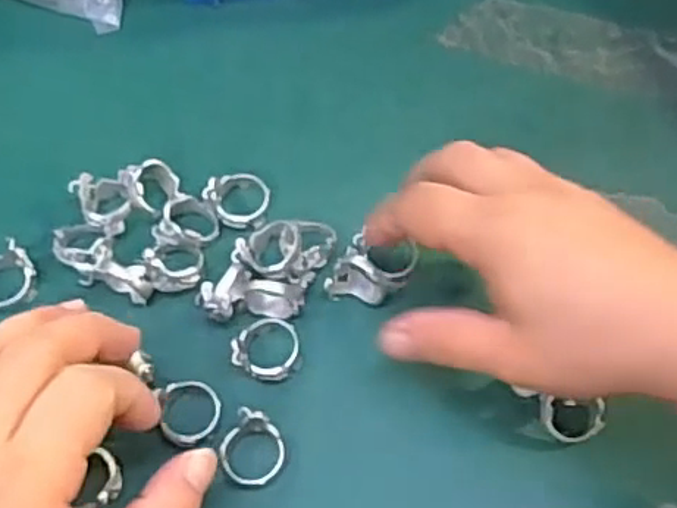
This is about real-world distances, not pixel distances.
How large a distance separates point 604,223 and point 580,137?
0.136 metres

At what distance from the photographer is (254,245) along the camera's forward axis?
1.197ft

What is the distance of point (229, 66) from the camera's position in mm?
420

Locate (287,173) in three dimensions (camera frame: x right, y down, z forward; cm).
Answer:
(-2.4, -3.8, 39.2)

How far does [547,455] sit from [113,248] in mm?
204

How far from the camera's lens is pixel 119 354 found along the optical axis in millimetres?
298

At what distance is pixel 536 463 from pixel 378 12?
9.51 inches

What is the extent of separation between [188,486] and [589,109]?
260mm

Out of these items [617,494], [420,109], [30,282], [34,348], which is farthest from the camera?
[420,109]

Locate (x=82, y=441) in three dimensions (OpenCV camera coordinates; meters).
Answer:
(-0.078, 0.057, 0.254)

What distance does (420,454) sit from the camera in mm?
327

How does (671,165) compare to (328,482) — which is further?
(671,165)

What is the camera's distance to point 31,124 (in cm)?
41.5

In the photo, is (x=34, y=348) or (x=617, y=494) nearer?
(x=34, y=348)

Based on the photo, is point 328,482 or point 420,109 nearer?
point 328,482

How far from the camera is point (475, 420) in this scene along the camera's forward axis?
0.332 m

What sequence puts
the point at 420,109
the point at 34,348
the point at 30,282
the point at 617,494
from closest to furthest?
the point at 34,348 → the point at 617,494 → the point at 30,282 → the point at 420,109

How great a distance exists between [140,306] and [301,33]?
16.7 cm

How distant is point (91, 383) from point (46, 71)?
222 mm

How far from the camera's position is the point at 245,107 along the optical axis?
410 mm

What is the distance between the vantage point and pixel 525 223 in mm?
271

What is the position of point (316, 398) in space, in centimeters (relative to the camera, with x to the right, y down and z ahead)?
(-0.9, 5.9, 33.9)

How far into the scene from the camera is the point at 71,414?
0.256 meters
